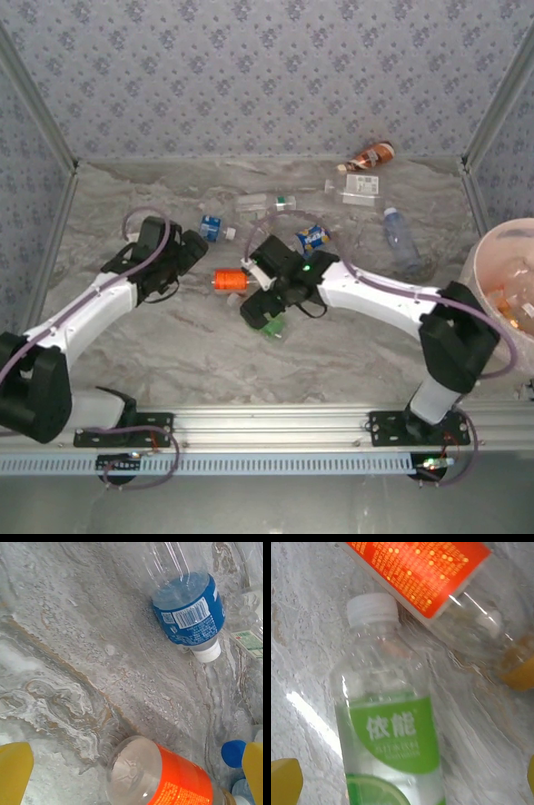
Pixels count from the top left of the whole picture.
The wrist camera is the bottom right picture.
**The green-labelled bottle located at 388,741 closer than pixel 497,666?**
Yes

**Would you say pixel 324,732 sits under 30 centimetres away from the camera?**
Yes

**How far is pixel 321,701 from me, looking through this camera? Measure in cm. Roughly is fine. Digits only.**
18

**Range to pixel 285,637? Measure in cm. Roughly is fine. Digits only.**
19

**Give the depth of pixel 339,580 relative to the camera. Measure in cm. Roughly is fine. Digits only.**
19

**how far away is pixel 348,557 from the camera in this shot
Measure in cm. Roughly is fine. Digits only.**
19

